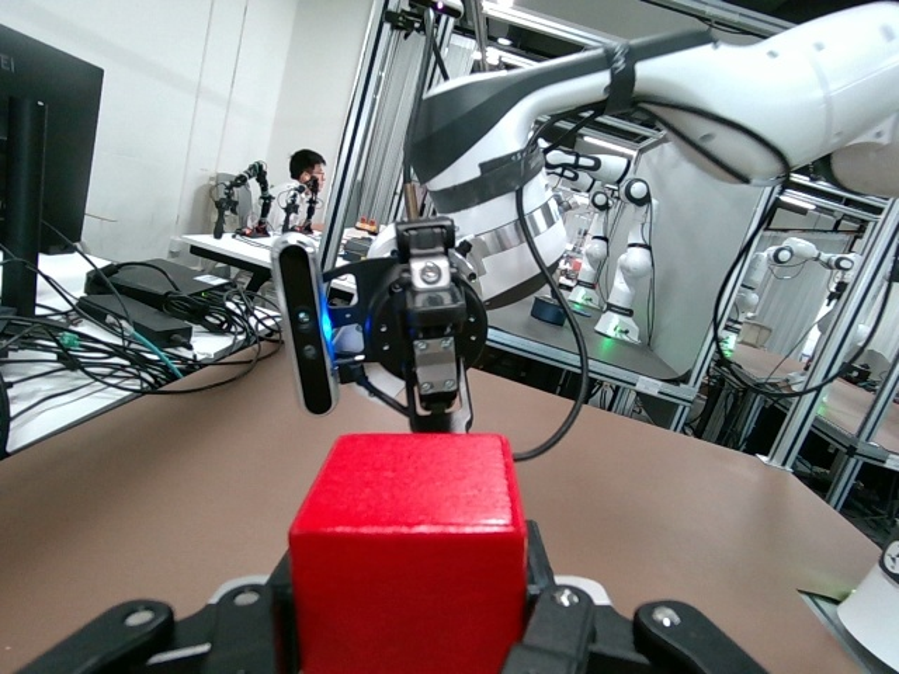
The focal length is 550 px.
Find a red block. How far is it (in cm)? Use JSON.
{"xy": [410, 544], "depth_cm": 11.1}
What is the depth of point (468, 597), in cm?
11.2
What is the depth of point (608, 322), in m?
2.550
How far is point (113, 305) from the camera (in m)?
0.907
